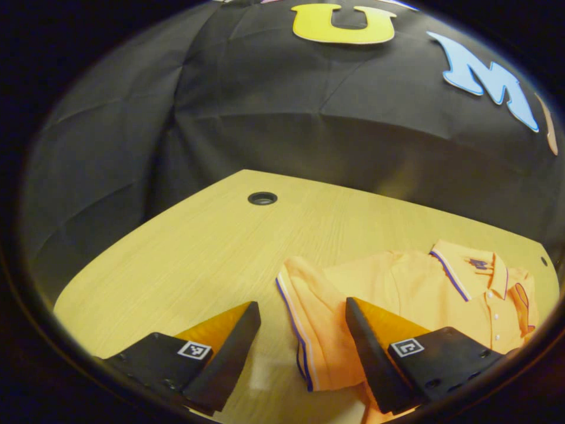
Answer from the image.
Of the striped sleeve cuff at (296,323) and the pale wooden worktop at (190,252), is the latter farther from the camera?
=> yes
